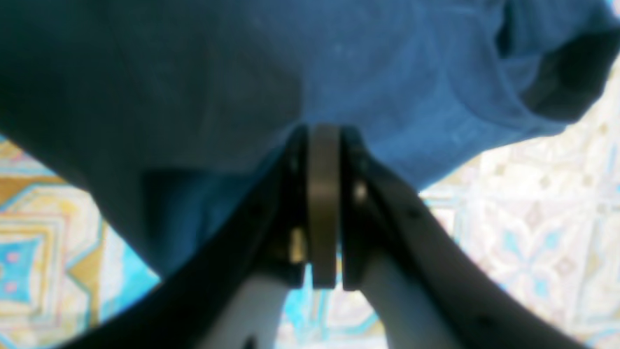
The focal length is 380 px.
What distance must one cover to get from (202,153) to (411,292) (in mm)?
115

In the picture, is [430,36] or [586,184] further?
[586,184]

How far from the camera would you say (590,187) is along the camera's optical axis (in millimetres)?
229

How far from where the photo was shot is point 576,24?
0.209m

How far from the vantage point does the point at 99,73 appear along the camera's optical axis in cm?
15.0

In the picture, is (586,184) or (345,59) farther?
(586,184)

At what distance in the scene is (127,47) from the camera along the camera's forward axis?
0.150 m

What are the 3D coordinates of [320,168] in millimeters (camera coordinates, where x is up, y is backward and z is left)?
(2, -94, -3)

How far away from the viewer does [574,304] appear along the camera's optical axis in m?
0.237

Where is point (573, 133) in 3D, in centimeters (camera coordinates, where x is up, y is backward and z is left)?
(2.4, -22.0, -15.8)

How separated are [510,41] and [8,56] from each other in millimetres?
217

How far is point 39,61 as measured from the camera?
0.145 metres

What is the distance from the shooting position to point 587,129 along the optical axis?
0.222 metres

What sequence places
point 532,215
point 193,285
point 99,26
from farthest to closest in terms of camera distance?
point 532,215, point 99,26, point 193,285

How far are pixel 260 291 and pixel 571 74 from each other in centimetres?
22.8

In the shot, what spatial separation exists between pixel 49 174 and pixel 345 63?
0.431 feet

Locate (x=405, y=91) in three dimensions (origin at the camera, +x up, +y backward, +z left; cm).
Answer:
(3.9, -18.0, -4.6)

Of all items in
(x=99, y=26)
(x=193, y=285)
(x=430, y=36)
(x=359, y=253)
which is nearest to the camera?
(x=193, y=285)

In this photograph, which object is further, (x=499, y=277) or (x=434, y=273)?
(x=499, y=277)

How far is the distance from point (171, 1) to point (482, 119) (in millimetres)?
153

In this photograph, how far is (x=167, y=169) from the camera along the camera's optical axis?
0.521 ft

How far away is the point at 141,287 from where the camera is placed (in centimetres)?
17.1
